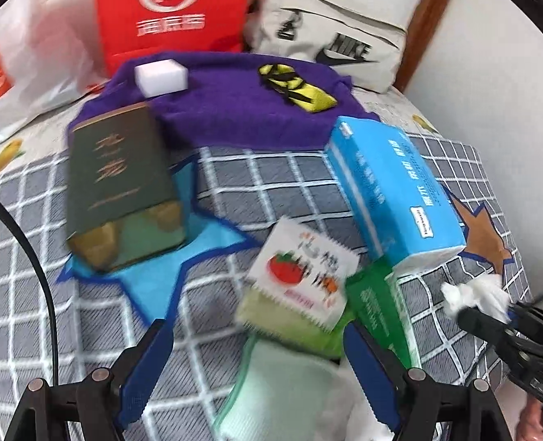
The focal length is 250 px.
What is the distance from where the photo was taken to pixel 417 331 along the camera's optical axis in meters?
0.181

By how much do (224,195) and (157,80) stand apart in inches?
7.17

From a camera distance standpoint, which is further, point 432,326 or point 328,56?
point 328,56

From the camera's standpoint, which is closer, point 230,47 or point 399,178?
point 399,178

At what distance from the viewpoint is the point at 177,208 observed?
144 millimetres

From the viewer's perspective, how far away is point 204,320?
0.154 metres

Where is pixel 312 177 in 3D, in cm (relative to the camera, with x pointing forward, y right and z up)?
(25.2, 4.1, 4.4)

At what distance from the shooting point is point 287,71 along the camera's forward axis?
334 millimetres

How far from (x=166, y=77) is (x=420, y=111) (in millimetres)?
683

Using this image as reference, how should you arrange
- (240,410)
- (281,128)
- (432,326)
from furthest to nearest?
1. (281,128)
2. (432,326)
3. (240,410)

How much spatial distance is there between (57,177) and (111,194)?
0.134 metres

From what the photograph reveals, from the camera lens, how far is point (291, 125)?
242 millimetres

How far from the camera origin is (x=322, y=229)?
219 mm

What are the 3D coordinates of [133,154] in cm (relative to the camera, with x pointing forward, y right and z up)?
(14.6, -9.0, 4.6)

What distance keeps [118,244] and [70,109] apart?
30.3 centimetres

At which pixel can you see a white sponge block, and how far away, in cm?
[160, 75], 24.8 cm

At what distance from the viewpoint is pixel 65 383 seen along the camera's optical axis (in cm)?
10.0

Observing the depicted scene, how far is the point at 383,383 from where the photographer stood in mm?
64

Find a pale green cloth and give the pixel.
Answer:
(274, 393)
